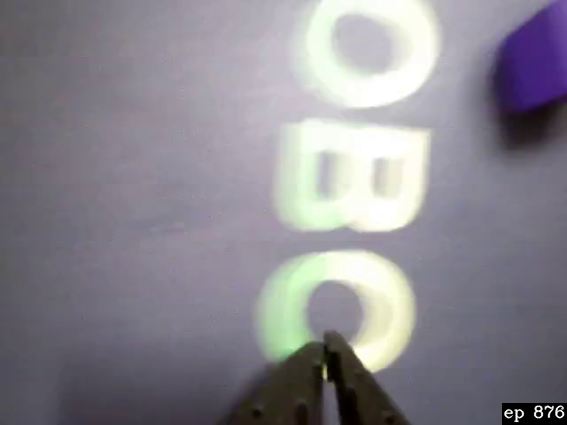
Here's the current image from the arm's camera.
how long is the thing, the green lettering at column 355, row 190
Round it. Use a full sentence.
The maximum extent of the green lettering at column 355, row 190 is roughly 2 in.
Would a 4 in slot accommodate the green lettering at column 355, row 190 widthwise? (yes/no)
Yes.
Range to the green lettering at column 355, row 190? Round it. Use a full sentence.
Seen from the camera, the green lettering at column 355, row 190 lies at a depth of 5 in.
